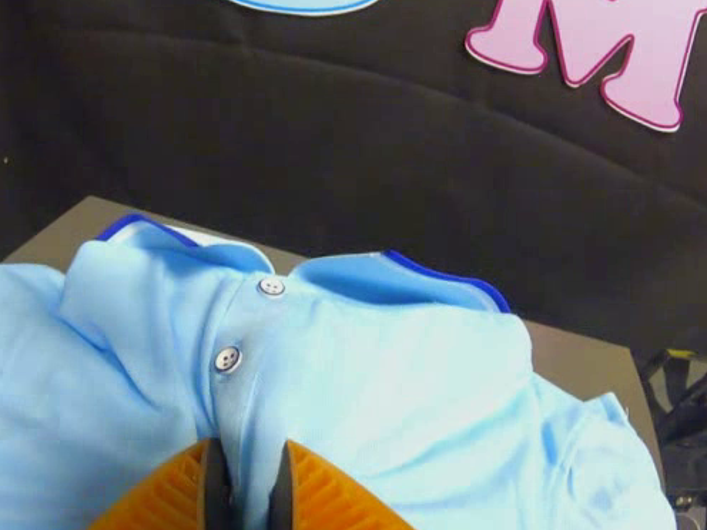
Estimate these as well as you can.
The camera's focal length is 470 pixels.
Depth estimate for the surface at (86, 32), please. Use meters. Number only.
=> 0.545
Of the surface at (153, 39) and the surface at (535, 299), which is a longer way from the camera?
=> surface at (535, 299)
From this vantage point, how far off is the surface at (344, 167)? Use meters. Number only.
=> 0.703
